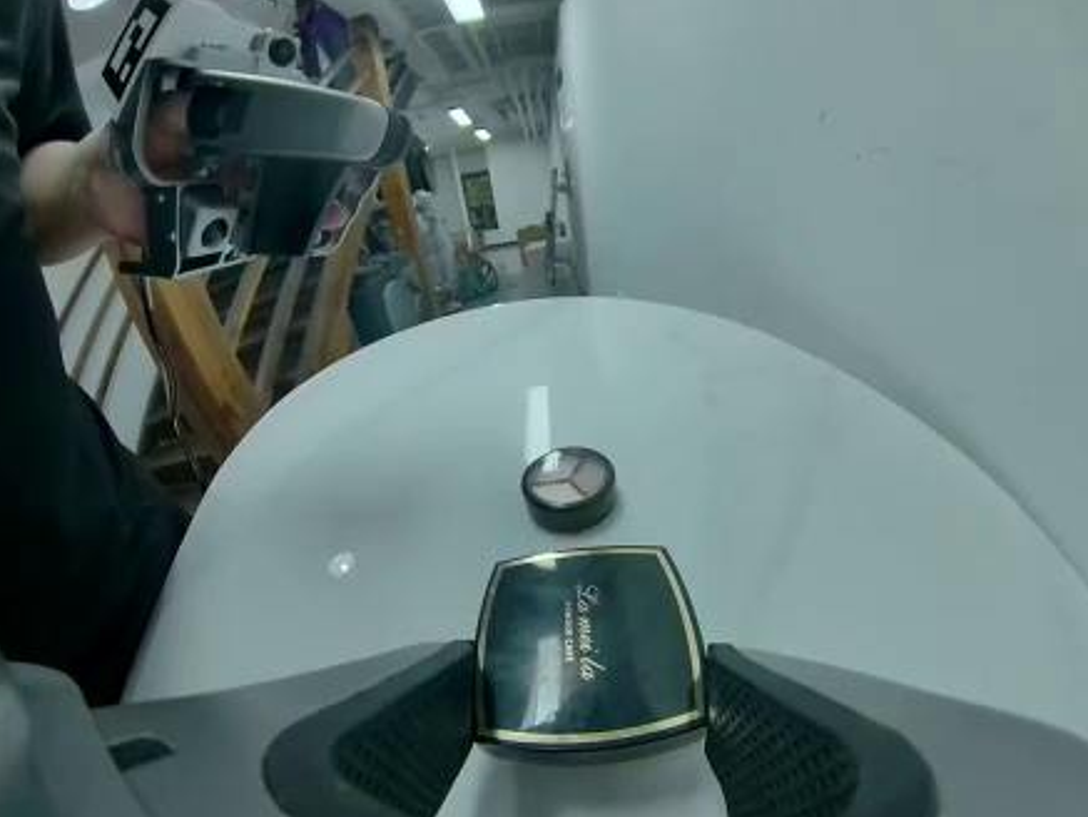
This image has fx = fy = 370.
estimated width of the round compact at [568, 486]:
4.8 centimeters
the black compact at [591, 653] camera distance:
9.2 centimeters
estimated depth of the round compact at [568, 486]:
18.8 centimeters
